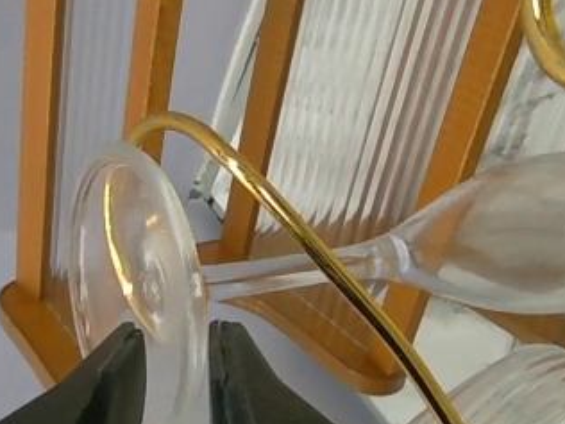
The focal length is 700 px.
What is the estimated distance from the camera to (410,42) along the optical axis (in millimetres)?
499

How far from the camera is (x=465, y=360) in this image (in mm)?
512

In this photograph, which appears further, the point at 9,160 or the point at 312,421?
the point at 9,160

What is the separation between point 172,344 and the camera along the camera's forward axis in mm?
154

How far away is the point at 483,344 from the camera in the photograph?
499 mm

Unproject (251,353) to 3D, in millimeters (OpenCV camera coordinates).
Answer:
(-6, 24, 119)

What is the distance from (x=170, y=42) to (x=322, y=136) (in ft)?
1.13

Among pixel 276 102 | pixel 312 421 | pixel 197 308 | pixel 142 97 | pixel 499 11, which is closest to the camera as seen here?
pixel 312 421

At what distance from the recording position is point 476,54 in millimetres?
295

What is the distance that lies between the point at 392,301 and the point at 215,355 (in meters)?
0.23

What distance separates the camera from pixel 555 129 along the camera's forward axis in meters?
0.44

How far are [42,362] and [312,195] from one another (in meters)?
0.28

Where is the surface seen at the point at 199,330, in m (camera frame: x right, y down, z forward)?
(-0.018, 0.025, 0.149)

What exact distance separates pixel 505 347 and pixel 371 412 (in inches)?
5.97

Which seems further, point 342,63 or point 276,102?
point 342,63

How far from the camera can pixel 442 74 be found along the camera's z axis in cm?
48.1

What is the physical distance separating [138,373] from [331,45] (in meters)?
0.45

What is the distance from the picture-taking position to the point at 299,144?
0.58 metres

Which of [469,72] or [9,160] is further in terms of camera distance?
[9,160]

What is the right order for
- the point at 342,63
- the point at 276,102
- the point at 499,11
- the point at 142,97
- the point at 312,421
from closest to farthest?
the point at 312,421, the point at 142,97, the point at 499,11, the point at 276,102, the point at 342,63

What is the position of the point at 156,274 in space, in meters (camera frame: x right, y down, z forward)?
(-0.028, 0.014, 0.154)

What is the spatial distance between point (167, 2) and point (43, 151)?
119mm

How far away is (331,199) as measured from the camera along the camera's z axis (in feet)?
1.77
